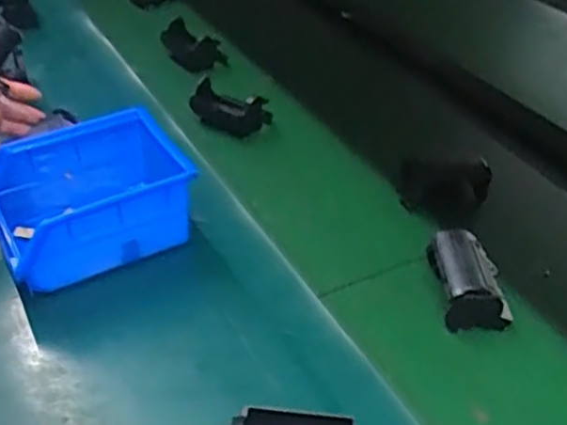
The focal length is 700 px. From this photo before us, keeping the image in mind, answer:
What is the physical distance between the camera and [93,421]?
0.415 meters

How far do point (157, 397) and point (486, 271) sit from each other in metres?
0.243

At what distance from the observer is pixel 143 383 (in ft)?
1.489

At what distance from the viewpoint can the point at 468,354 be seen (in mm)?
481

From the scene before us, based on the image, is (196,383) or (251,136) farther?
(251,136)

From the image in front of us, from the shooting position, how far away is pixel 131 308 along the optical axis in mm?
504

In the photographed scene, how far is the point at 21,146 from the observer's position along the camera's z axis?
0.532 m

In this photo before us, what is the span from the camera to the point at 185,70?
0.799 m

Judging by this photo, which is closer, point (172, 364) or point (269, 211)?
point (172, 364)

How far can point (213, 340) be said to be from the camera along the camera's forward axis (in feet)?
1.560

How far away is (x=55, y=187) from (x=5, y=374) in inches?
6.56

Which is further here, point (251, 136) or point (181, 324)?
point (251, 136)

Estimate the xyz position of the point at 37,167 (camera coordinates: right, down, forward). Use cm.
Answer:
(-19.1, -3.5, 53.1)

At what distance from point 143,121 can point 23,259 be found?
0.529 feet

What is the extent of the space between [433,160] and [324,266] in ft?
0.464

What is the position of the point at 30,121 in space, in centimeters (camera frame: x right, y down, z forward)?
(-24.9, -8.9, 67.5)

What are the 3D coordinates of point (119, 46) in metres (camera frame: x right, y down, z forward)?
(-0.215, -0.218, 0.905)

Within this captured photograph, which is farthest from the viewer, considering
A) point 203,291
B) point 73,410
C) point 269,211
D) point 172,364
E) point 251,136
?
point 251,136

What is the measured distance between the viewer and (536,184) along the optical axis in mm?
604

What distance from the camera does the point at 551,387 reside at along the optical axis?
46.2 cm

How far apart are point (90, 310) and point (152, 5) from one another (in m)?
0.592

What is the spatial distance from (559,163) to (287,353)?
1.074 feet

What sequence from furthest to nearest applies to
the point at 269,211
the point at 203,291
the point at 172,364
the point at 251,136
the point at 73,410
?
the point at 251,136
the point at 269,211
the point at 203,291
the point at 172,364
the point at 73,410
